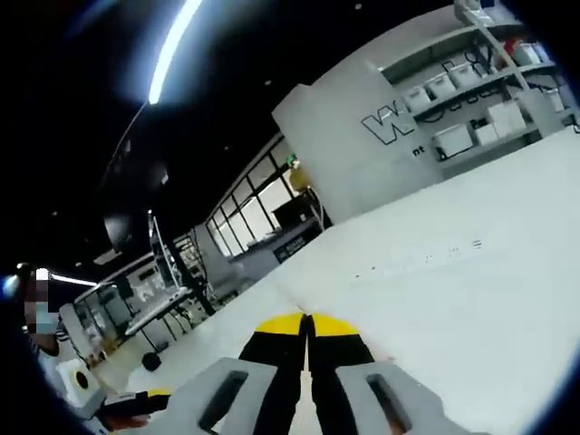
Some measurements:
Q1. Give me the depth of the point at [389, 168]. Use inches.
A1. 41.5 inches from the camera.

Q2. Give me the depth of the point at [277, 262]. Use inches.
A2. 88.7 inches from the camera.

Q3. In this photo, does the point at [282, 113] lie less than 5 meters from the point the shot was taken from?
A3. Yes.

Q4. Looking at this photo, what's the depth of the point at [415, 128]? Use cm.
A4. The depth is 145.2 centimeters.

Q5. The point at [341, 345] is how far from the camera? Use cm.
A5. The depth is 6.8 centimeters.

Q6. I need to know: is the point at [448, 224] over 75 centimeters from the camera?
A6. No.

